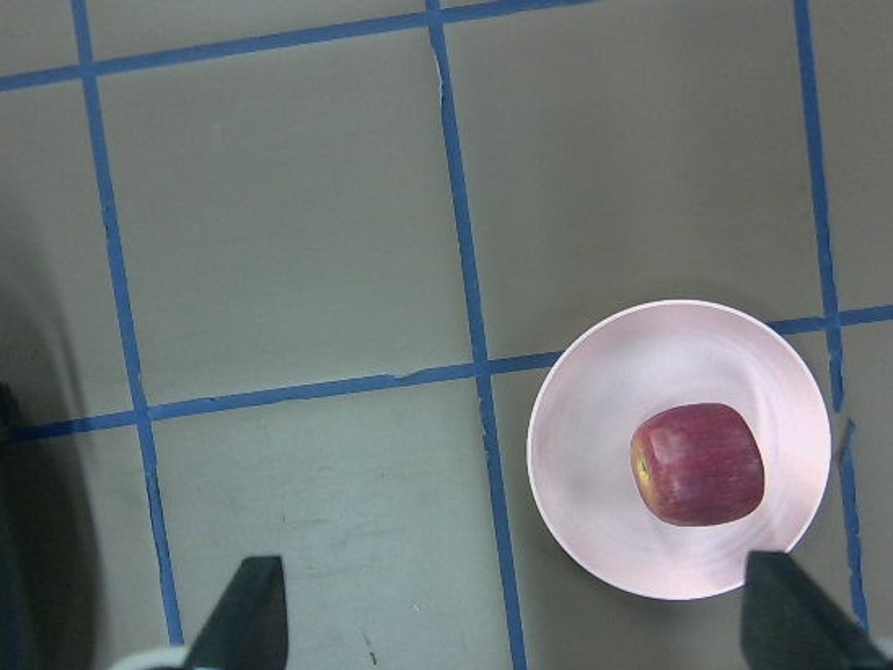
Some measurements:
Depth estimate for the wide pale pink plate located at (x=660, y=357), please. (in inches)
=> Looks like 20.1 inches.
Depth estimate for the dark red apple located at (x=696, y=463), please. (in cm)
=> Roughly 44.4 centimeters.
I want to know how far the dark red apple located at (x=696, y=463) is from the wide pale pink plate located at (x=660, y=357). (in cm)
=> It comes to 9.3 centimeters.
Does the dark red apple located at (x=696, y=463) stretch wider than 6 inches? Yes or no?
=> No
